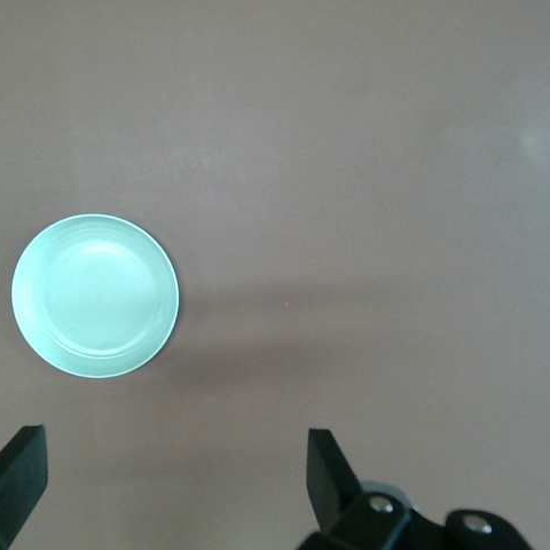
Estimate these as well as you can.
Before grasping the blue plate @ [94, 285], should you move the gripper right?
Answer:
No
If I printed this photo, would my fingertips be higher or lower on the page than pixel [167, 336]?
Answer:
Lower
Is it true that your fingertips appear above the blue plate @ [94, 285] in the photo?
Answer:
No
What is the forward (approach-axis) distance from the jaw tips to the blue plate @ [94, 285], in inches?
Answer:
15.2
